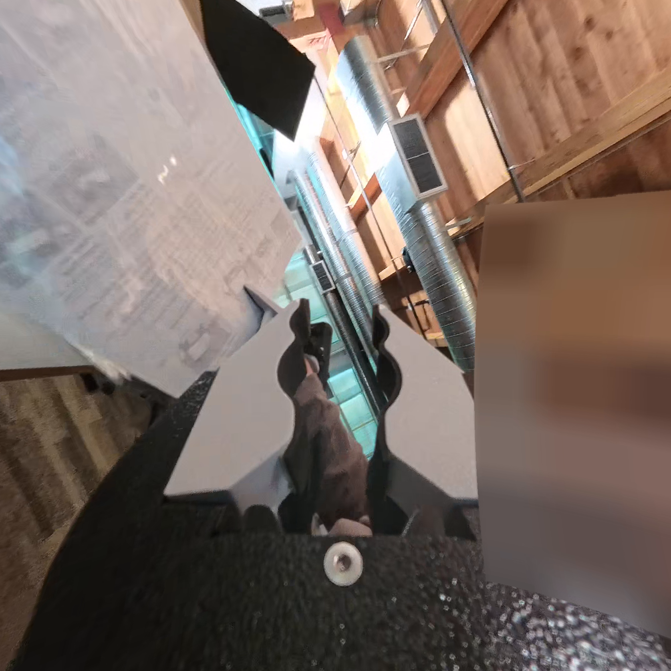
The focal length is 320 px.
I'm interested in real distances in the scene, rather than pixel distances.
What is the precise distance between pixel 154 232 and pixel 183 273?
39 millimetres

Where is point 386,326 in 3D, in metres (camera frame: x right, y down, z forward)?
(0.019, -0.003, 0.116)

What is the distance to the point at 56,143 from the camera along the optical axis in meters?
0.21

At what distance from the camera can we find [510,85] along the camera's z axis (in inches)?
98.81

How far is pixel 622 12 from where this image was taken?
180.0 cm

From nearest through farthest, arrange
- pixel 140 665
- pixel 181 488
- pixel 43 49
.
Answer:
1. pixel 140 665
2. pixel 181 488
3. pixel 43 49

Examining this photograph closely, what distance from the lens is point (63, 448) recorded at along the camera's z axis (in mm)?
1374

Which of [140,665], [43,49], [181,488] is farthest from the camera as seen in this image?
[43,49]

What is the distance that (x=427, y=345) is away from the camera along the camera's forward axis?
0.10 m

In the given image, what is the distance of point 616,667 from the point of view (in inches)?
1.58

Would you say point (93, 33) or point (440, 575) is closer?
point (440, 575)

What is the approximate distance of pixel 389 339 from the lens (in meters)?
0.11

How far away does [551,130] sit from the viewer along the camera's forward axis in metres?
2.36

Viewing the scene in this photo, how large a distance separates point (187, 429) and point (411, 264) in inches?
144.30

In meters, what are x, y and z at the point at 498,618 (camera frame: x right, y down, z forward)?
(0.022, 0.039, 0.044)

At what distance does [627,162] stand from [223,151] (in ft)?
9.03

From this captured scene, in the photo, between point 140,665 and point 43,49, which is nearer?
point 140,665

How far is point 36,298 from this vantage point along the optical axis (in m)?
0.19

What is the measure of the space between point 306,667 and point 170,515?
3.4cm

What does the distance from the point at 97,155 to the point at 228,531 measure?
280 millimetres

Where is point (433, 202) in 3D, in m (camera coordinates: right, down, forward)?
(0.882, -1.181, 2.895)

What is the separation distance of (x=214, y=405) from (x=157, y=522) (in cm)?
2.9
